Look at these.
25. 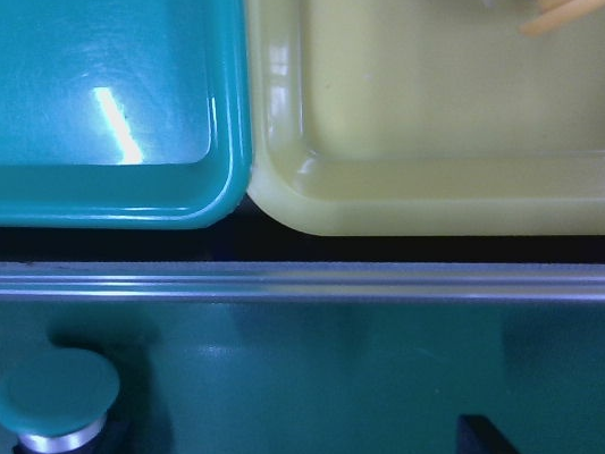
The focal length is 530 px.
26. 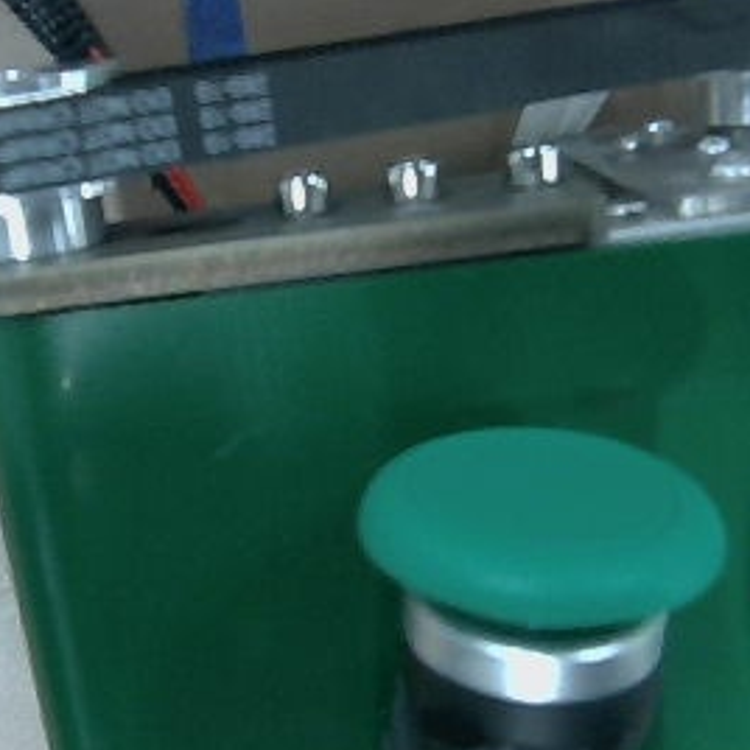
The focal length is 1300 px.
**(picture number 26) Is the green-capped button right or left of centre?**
Right.

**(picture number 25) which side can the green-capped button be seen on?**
Left.

